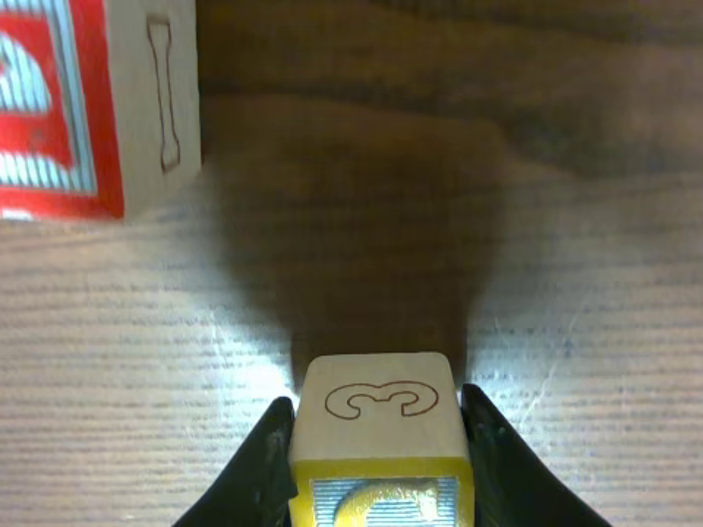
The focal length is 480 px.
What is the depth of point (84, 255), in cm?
9.4
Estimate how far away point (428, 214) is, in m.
0.088
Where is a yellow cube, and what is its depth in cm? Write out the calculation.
Location: (380, 458)
Edges: (292, 439), (465, 439)
Span in pixels = 465 - 292 = 173 px
Physical span ≈ 2.9 cm
Distance from the camera = focal length * physical span / span in pixels = 480 * 2.9 / 173 = 8.0 cm
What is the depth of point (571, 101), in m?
0.079
